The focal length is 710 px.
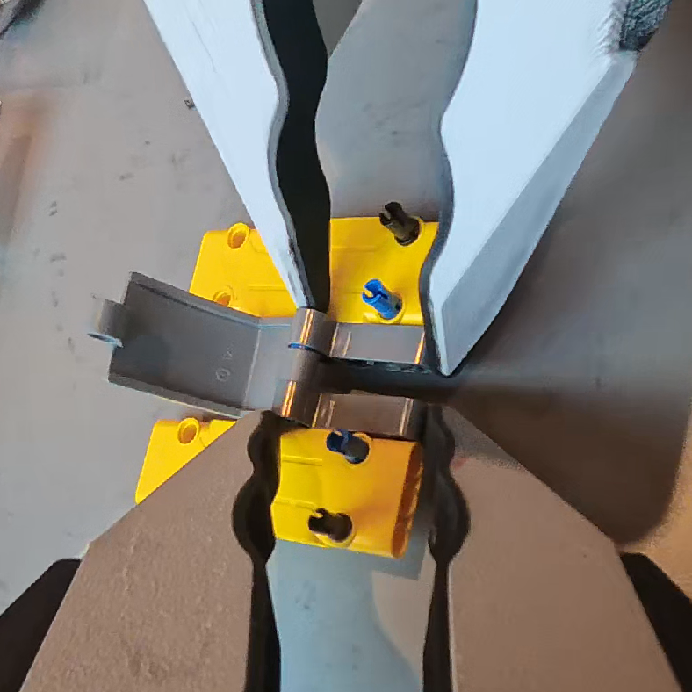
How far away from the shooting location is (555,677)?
0.07m

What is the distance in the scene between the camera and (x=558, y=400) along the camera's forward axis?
0.477 ft

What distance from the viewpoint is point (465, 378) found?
155mm

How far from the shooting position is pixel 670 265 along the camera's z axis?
147 mm

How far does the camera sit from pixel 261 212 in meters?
0.13

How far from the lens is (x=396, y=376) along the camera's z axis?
160 mm

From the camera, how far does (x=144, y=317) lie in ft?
0.50
